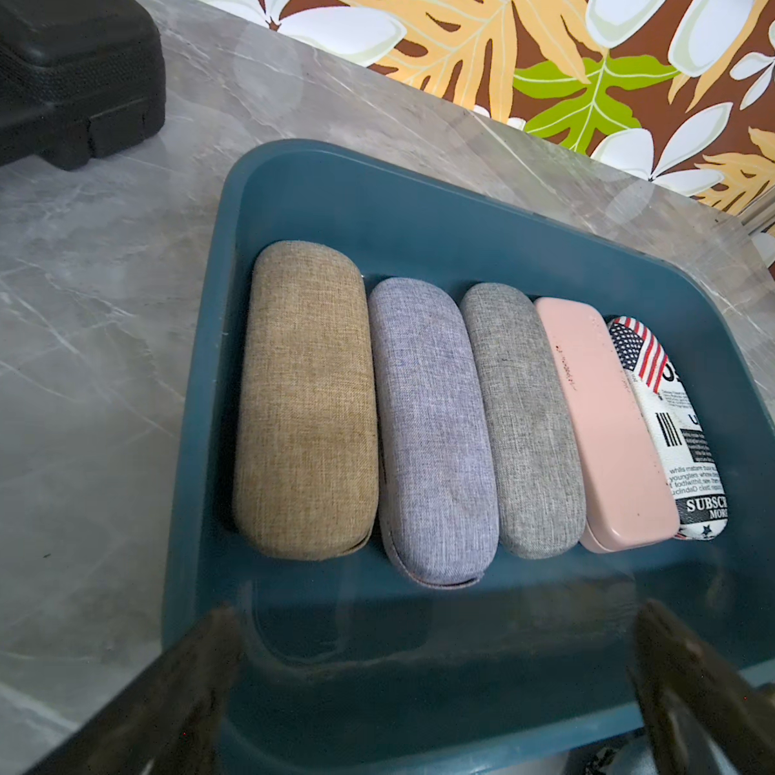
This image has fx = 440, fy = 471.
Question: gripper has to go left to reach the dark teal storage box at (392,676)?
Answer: yes

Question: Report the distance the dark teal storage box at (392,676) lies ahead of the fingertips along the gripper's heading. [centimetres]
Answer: Something like 5 centimetres.

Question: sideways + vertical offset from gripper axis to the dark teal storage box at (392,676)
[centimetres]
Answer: Move 2 centimetres to the left and 11 centimetres down.

